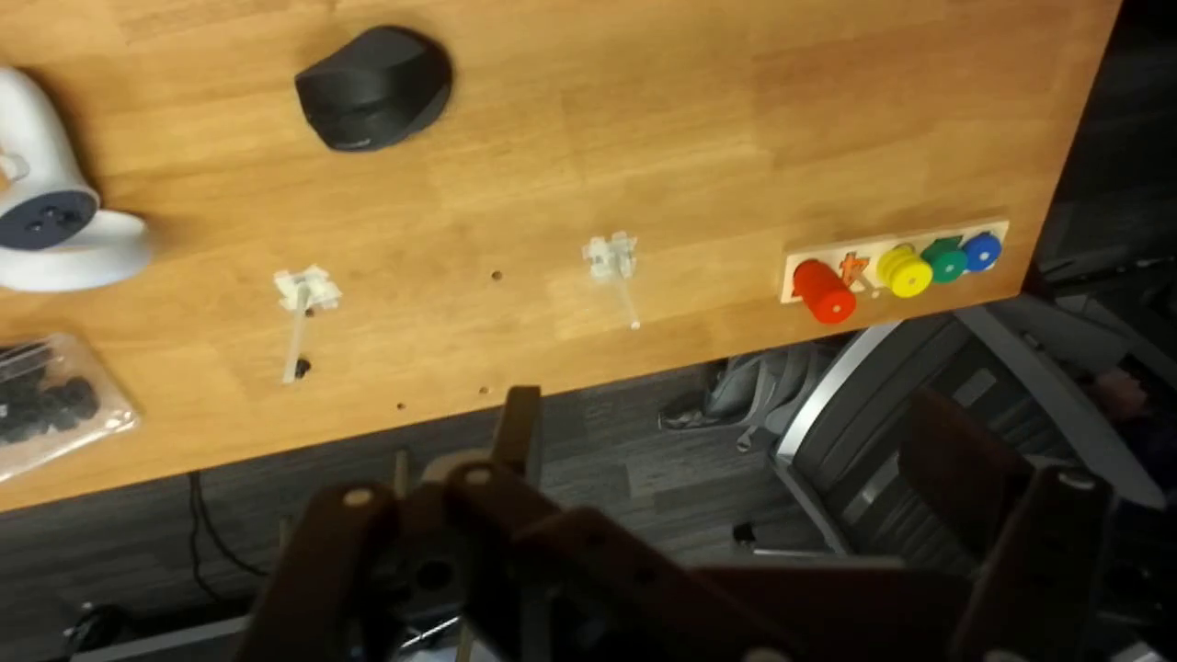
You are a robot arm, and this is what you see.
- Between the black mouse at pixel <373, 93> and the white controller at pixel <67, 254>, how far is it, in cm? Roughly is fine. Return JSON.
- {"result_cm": 21}
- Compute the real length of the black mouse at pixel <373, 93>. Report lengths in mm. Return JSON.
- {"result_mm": 100}
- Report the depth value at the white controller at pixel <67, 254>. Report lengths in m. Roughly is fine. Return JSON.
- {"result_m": 0.41}
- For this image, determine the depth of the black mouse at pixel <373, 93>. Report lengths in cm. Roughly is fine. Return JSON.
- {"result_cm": 43}
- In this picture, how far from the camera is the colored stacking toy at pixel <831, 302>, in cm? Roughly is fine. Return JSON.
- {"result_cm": 57}
